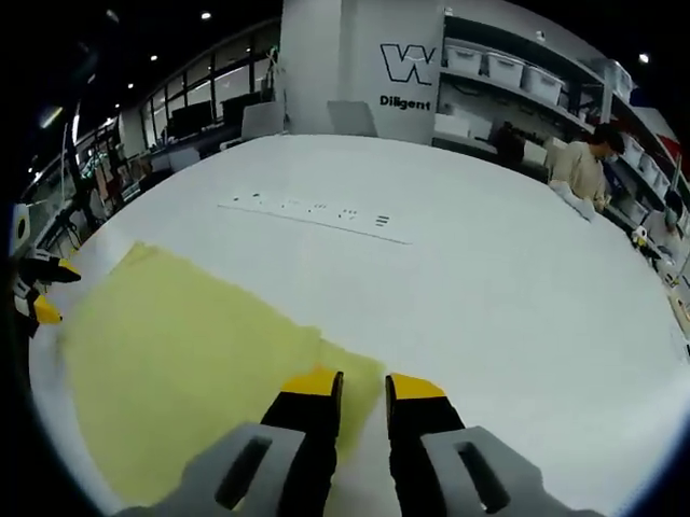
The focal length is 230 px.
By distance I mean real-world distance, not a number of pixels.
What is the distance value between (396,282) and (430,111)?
93.14 inches

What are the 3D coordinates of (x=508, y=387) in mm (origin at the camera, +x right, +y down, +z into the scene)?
(103, 80, 115)

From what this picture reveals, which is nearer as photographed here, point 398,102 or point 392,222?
point 392,222

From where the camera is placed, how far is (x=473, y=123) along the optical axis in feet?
4.792

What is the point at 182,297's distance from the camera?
0.512 feet

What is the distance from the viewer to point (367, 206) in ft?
0.951

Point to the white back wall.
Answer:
(355, 54)

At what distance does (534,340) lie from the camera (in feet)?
0.459

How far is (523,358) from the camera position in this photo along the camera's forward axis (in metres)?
0.130

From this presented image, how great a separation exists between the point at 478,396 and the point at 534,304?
0.390ft

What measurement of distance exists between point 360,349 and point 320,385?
0.198 feet

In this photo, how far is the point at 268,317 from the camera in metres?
0.152

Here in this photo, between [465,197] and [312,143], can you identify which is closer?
[465,197]

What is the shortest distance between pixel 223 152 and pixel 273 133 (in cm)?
141.0

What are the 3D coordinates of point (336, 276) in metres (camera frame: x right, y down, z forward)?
(-0.017, 0.005, 0.191)

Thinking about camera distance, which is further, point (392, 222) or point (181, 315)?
point (392, 222)

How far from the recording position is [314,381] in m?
0.086

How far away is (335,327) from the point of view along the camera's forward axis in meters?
0.153
